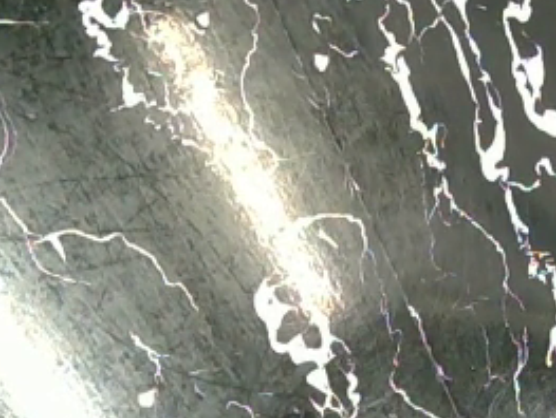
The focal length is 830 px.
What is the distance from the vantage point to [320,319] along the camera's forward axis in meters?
0.32

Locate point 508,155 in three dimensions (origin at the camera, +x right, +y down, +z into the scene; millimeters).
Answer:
(105, -25, 374)

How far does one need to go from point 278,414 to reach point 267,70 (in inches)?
4.88

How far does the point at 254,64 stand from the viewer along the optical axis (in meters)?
0.30

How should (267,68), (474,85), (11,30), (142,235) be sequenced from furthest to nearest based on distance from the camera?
(474,85)
(267,68)
(142,235)
(11,30)

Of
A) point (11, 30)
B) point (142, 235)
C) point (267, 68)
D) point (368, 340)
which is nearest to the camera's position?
point (11, 30)

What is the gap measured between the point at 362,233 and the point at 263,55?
7.7 centimetres

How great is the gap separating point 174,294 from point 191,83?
69 mm

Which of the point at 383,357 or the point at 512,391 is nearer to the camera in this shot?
the point at 383,357

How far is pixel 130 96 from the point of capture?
0.894 feet

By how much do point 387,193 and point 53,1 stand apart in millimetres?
141

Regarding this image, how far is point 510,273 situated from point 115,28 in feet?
0.68

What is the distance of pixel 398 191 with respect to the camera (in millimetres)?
336

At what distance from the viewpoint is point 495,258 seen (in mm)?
371

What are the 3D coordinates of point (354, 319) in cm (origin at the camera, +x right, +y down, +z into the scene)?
(3.0, 4.4, 32.4)

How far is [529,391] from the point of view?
1.272 feet

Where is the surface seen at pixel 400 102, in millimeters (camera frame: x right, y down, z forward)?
(50, -42, 336)

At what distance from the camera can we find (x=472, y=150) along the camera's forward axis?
0.36 meters

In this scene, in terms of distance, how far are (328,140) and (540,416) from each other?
0.612 ft

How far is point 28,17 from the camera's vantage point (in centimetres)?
25.6

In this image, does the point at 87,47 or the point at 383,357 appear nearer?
the point at 87,47

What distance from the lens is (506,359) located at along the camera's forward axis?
377 millimetres

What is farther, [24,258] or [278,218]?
[278,218]
